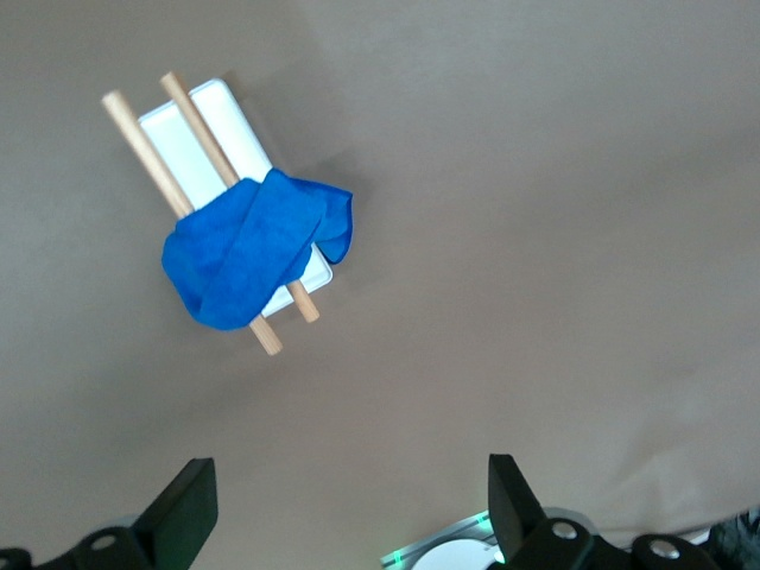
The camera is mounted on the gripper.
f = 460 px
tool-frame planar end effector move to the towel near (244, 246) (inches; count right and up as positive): [-4, +3]
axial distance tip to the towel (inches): 9
